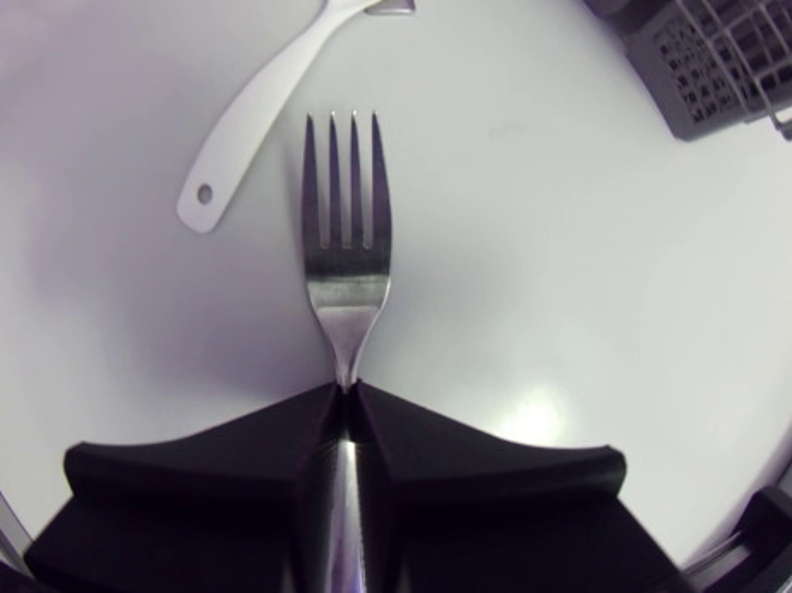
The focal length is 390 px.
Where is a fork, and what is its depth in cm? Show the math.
Position in the image: (345, 257)
Edge pixels: (304, 251), (389, 251)
Apparent size = 389 - 304 = 85 px
Real size ≈ 2.5 cm
Depth = focal length × real size / apparent size = 390 × 2.5 / 85 = 11.5 cm
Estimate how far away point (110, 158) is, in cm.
11.5
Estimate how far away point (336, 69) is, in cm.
11.3
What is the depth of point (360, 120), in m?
0.113
